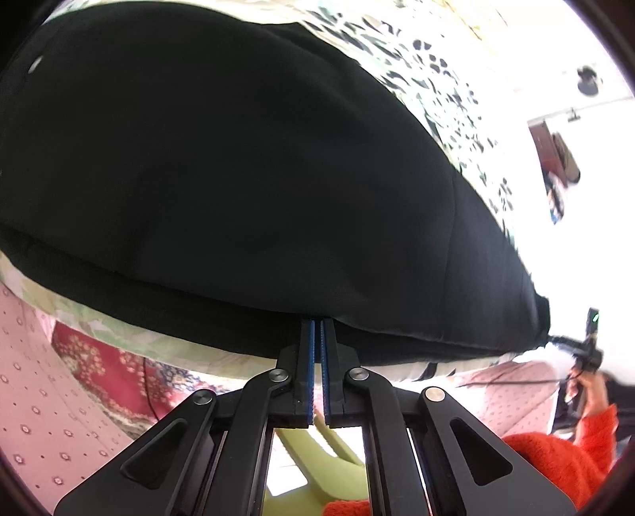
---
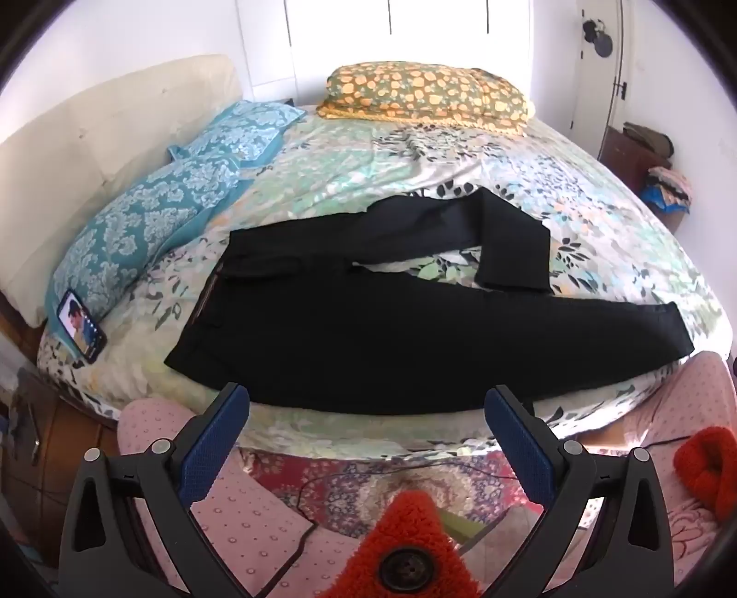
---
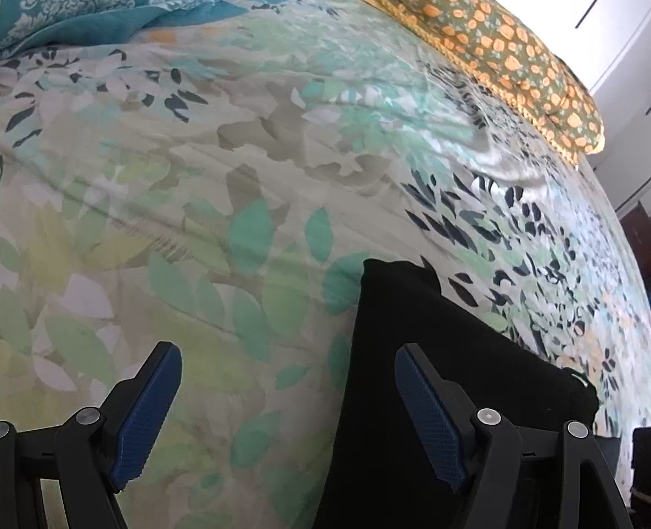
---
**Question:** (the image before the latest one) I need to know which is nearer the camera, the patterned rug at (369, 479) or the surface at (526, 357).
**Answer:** surface at (526, 357)

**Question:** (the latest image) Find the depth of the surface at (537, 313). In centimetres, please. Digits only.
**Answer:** 36.7

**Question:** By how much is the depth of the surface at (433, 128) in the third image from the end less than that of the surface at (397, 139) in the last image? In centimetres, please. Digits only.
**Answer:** 16.3

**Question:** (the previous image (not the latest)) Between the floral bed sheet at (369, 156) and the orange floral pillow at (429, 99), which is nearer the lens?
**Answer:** floral bed sheet

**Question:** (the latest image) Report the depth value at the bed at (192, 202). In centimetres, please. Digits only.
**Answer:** 22.8

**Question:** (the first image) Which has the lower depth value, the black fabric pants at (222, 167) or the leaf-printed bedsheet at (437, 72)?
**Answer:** black fabric pants

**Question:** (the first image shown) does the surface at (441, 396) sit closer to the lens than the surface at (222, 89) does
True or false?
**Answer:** true

